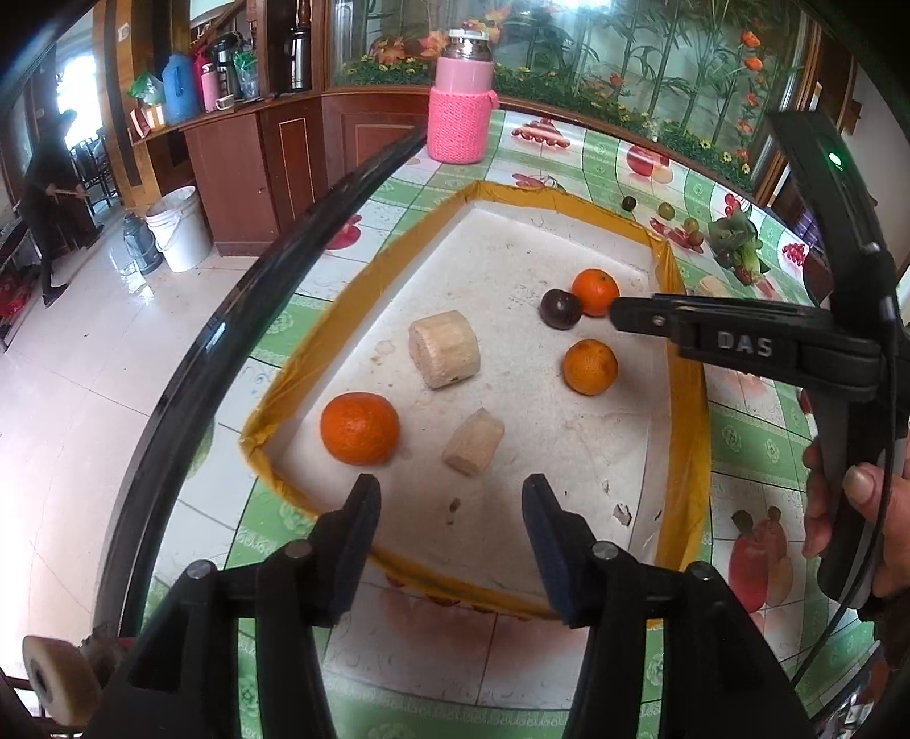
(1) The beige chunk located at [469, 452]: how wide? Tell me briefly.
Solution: I'd estimate 0.019 m.
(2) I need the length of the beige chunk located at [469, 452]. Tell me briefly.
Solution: around 0.028 m
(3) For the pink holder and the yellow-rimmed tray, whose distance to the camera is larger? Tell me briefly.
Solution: That's the pink holder.
